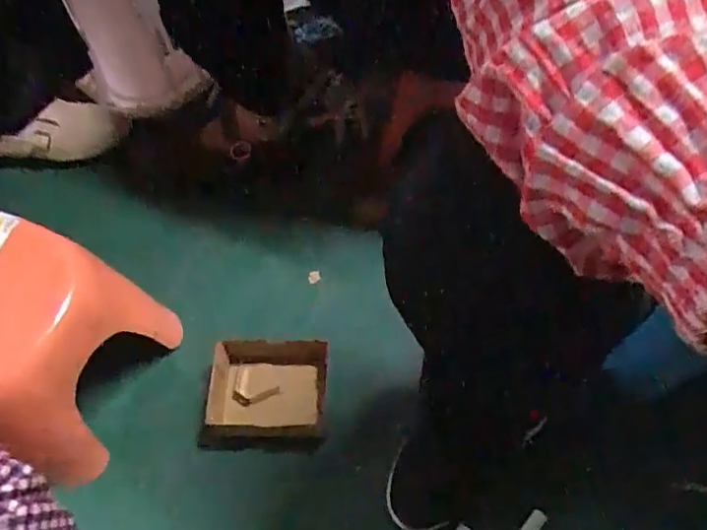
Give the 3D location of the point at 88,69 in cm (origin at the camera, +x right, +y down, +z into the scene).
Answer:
(-43.3, -31.9, 95.0)

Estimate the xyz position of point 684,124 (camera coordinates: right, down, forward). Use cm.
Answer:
(10.2, -4.3, 17.9)

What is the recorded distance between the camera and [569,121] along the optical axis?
19.7 cm

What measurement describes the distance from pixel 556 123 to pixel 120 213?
2.925 feet

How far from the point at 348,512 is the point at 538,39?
1.965 ft

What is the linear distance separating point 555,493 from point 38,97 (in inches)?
35.28

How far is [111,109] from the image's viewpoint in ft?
3.293

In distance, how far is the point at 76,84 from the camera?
3.303 ft

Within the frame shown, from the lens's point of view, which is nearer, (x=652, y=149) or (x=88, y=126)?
(x=652, y=149)

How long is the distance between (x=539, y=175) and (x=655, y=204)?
4.3 cm

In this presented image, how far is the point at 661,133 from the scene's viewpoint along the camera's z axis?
0.181 metres

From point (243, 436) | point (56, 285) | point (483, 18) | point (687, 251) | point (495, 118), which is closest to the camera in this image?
point (687, 251)

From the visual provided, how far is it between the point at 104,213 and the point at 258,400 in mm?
497

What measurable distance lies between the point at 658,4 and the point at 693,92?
0.127ft

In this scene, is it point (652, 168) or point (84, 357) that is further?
point (84, 357)

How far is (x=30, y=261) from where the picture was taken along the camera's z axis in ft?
1.995

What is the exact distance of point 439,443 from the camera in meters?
0.654

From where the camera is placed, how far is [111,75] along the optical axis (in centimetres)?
91.6

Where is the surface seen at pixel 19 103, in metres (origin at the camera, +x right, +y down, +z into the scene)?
(-0.516, -0.248, 0.899)

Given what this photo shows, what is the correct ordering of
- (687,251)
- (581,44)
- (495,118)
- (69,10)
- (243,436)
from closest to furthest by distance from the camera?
(687,251)
(581,44)
(495,118)
(243,436)
(69,10)

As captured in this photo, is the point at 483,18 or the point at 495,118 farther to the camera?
the point at 483,18

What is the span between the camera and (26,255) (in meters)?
0.611

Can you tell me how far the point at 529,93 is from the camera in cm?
21.1
